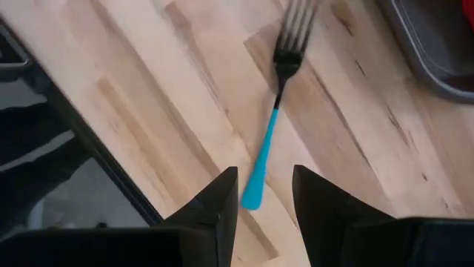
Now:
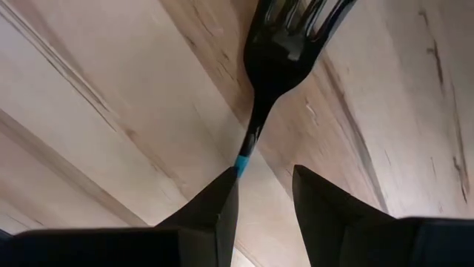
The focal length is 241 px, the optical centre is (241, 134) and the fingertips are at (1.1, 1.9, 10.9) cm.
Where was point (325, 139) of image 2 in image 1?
[316, 105]
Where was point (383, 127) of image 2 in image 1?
[345, 97]
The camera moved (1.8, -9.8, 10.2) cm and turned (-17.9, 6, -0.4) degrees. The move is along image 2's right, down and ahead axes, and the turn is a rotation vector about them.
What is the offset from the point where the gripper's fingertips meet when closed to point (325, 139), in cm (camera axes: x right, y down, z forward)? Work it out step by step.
Same point in image 1: (316, 105)
Lens distortion: small
Corrected for the turn = (316, 105) rotated by (17.9, -6, 0.4) degrees = (295, 25)
Parallax in y = 25 - 139 = -114 px
Pixels from centre = 25 - 134 = -109 px
Depth = (focal length * move down - pixels from centre * move ahead) / parallax = (241 * (-9.8) - (-109) * 10.2) / (-114) = (-2361.8 - (-1111.8)) / (-114) = -1250 / (-114) = 11.0 cm
Right of the camera = (x - centre x) * depth / focal length = (325 - 241) * 11.0 / 241 = 3.8 cm
Down from the camera = (y - centre y) * depth / focal length = (139 - 134) * 11.0 / 241 = 0.2 cm
From the fingertips = (right, down, depth) - fingertips = (3.8, 0.2, 11.0) - (1.1, 1.9, 10.9) = (2.7, -1.7, 0.1) cm
Between the fingers? maybe
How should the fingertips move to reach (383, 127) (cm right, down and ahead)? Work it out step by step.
Same point in image 1: (345, 97)
Lens distortion: small
Corrected for the turn = (345, 97) rotated by (17.9, -6, 0.4) degrees = (325, 17)
Parallax in y = 17 - 127 = -110 px
Pixels from centre = 17 - 134 = -117 px
Depth = (focal length * move down - pixels from centre * move ahead) / parallax = (241 * (-9.8) - (-117) * 10.2) / (-110) = (-2361.8 - (-1193.4)) / (-110) = -1168.4 / (-110) = 10.6 cm
Right of the camera = (x - centre x) * depth / focal length = (383 - 241) * 10.6 / 241 = 6.2 cm
Down from the camera = (y - centre y) * depth / focal length = (127 - 134) * 10.6 / 241 = -0.3 cm
From the fingertips = (right, down, depth) - fingertips = (6.2, -0.3, 10.6) - (1.1, 1.9, 10.9) = (5.1, -2.2, -0.3) cm
Between the fingers? no
